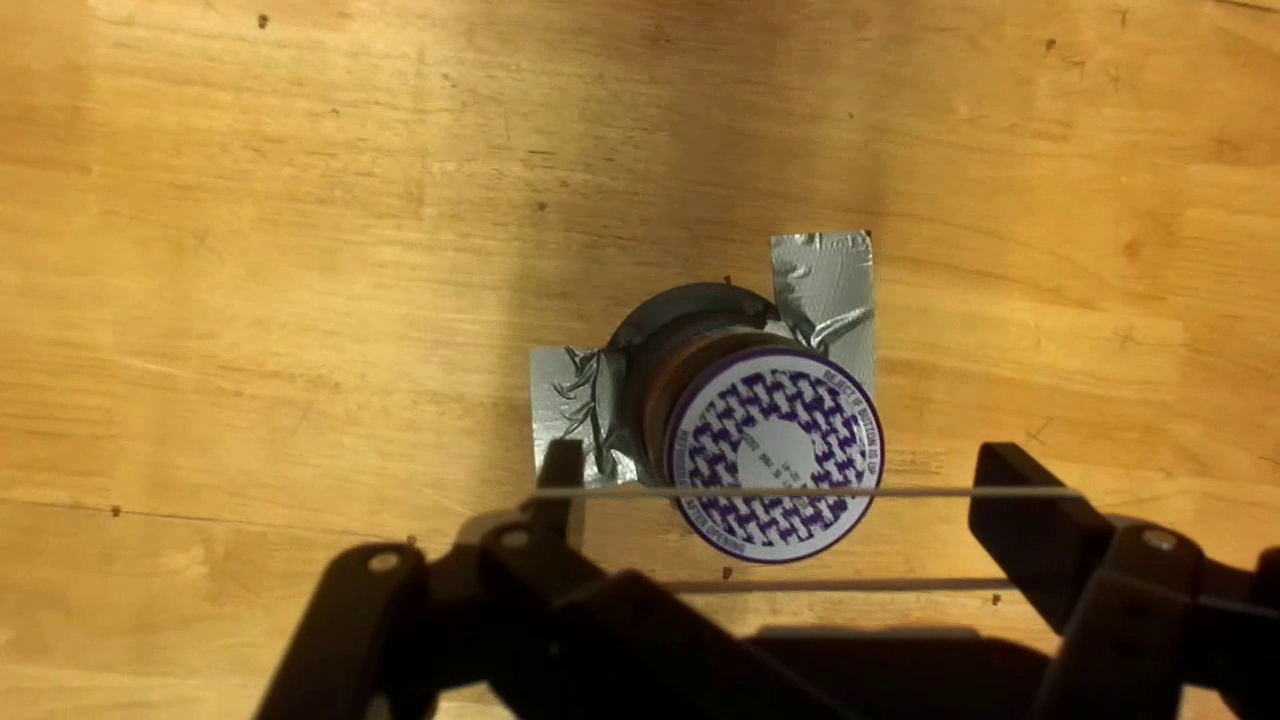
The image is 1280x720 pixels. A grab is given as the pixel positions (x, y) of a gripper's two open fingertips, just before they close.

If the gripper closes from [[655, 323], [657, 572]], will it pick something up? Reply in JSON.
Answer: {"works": false, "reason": "slips"}

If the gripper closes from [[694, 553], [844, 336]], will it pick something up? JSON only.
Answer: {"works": true}

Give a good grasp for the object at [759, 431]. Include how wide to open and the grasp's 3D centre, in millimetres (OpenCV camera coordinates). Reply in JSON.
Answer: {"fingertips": [[664, 535], [852, 341]], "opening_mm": 86, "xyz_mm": [37, 24, 234]}

